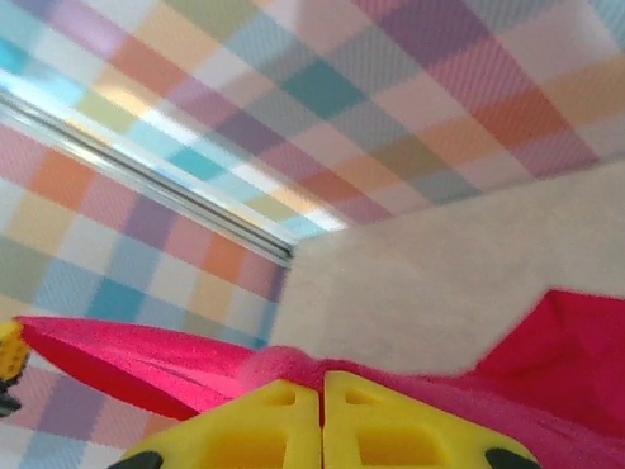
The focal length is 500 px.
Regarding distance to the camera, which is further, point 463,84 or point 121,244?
point 121,244

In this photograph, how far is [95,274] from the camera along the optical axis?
0.89 m

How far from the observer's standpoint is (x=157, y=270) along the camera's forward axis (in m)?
0.97

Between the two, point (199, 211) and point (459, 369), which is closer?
point (459, 369)

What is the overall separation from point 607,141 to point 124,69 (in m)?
0.64

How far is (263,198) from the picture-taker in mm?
963

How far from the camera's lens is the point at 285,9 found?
1.732 ft

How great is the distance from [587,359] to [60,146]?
0.87 metres

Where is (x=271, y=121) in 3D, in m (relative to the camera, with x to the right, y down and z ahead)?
(-0.059, -0.167, 0.725)

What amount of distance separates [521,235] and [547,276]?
0.07 metres

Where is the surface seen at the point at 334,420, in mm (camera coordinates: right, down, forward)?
(3, 26, 72)

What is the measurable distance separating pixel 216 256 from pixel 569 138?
0.71 meters

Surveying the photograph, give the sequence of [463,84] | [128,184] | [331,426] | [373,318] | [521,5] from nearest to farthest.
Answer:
[331,426], [521,5], [463,84], [373,318], [128,184]

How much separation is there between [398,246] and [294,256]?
29.8 cm

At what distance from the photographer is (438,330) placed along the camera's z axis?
712mm

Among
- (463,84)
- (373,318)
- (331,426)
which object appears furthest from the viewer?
(373,318)

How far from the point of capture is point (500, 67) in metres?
0.53

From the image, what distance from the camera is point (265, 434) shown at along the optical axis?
2.82 inches

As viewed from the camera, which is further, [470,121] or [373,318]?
[373,318]

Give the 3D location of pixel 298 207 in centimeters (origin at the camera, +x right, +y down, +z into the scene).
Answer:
(-2.7, -5.3, 96.2)

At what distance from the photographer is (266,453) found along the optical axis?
0.239ft

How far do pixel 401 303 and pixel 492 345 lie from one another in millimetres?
177

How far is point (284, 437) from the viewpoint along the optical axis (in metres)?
0.07
